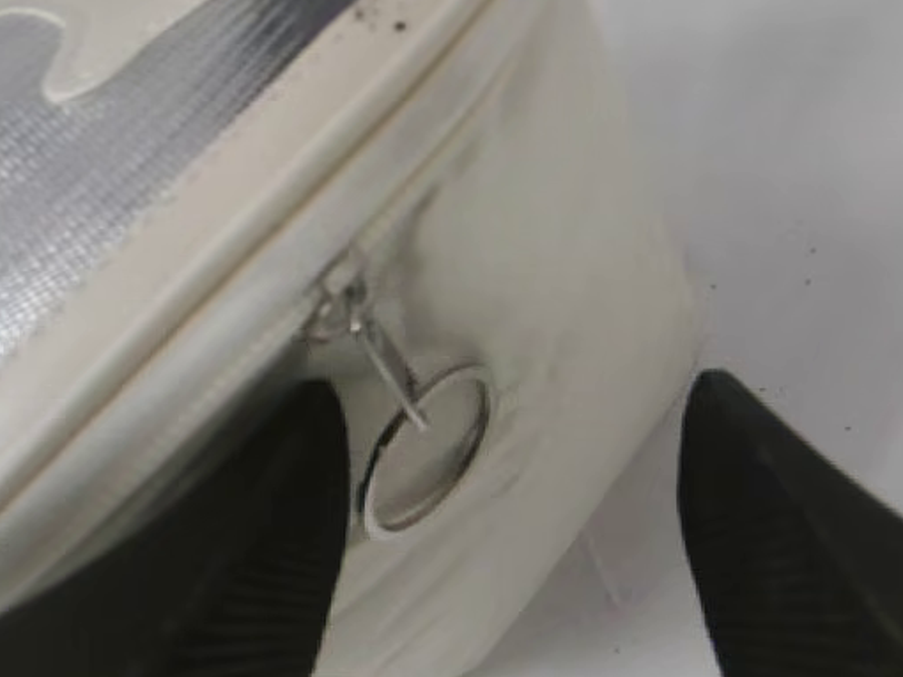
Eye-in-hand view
Check: the bag located at <293, 144> lies to the left of the end effector? Yes
Which direction along the image's vertical axis must the gripper shift to point at the bag located at <293, 144>? Reply in plain English. Up, in its own frame.
